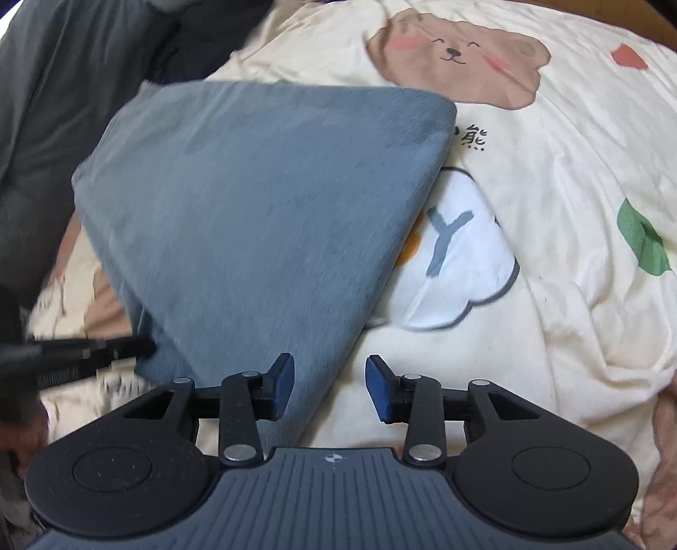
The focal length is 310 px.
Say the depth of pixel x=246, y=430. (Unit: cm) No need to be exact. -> Approximately 6 centimetres.
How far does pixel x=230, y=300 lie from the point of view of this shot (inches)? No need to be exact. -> Approximately 9 inches.
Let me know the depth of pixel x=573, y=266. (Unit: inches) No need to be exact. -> Approximately 7 inches.
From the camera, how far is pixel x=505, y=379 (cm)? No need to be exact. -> Approximately 15 centimetres.
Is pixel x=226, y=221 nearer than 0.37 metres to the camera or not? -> Yes.
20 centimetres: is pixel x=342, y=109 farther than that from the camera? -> Yes.
